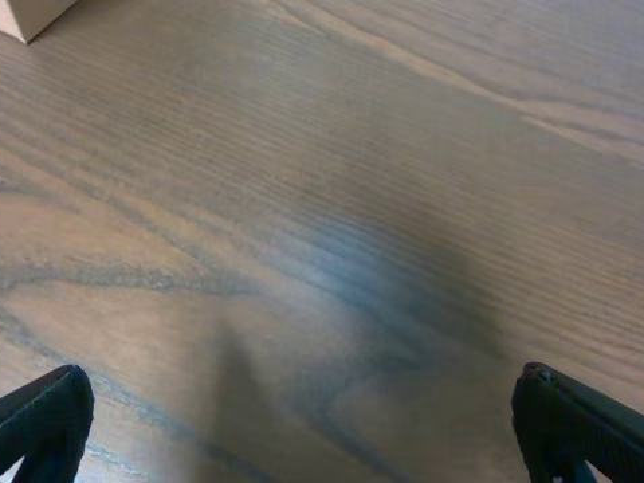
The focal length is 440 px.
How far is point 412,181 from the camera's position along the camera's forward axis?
0.241 metres

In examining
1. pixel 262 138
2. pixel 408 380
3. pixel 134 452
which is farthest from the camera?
pixel 262 138

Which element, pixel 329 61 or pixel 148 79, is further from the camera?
pixel 329 61

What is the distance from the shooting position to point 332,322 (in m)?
0.194

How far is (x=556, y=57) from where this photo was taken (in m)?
0.324

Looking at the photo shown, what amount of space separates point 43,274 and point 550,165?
278mm

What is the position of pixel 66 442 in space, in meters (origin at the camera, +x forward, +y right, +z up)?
(0.084, -0.051, -0.040)

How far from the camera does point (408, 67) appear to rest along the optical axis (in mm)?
283

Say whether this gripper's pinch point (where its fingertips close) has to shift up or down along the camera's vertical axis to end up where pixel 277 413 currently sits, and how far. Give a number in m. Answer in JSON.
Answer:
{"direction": "down", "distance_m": 0.034}

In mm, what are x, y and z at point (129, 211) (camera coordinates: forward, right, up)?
(195, -89, 14)

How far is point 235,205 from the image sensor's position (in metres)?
0.209

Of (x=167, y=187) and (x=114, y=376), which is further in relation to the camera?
(x=167, y=187)

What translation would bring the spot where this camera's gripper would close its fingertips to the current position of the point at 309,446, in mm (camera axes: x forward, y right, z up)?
(74, 0, -45)

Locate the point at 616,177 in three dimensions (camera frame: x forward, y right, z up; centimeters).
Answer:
(27.8, 18.2, 4.0)

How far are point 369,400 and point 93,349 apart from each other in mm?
113

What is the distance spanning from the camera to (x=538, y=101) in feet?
0.971

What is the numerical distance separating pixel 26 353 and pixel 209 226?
89 millimetres

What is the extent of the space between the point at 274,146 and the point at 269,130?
1.1 centimetres

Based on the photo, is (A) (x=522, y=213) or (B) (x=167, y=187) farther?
(A) (x=522, y=213)

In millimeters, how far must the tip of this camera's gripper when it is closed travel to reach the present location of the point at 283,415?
85

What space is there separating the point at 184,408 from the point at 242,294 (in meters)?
0.051

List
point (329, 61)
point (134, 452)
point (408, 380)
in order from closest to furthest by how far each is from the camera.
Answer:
point (134, 452) → point (408, 380) → point (329, 61)

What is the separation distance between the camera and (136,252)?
0.615 feet

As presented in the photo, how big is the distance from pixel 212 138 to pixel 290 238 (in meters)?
0.069

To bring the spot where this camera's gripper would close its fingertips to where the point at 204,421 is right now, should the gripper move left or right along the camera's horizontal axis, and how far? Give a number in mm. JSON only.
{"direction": "left", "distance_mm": 39}

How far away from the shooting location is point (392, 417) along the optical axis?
0.595 feet

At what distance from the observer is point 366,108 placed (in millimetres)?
258
